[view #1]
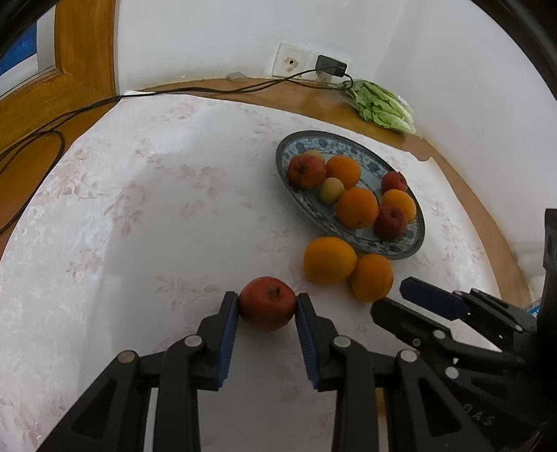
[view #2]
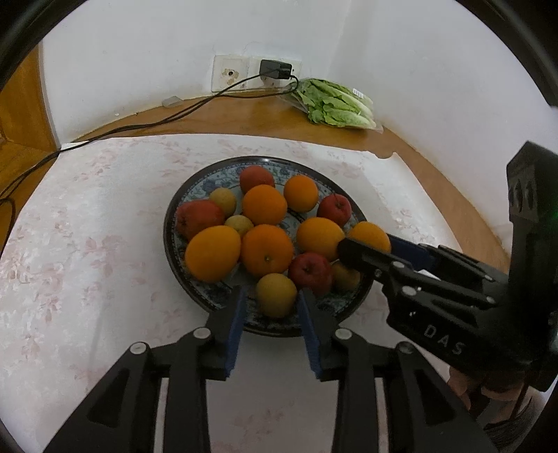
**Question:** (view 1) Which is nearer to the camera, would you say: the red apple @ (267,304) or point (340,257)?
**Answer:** The red apple @ (267,304).

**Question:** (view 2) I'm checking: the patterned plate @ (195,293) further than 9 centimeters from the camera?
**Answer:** Yep.

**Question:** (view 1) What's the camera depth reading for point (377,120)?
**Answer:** 43 centimeters.

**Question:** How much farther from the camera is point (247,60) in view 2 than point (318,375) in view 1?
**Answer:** 29 centimeters.

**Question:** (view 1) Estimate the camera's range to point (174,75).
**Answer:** 31 centimeters.

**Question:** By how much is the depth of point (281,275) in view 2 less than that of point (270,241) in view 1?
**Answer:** 4 centimeters.

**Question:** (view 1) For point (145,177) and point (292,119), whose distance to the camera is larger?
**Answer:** Point (292,119).

